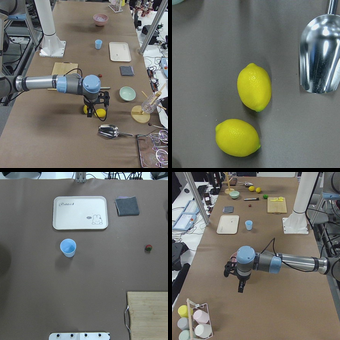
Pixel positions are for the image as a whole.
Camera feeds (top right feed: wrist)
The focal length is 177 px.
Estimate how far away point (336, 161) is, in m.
0.367
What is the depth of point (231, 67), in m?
0.381
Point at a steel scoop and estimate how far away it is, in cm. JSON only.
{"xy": [326, 57], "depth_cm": 33.7}
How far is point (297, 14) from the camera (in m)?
0.369
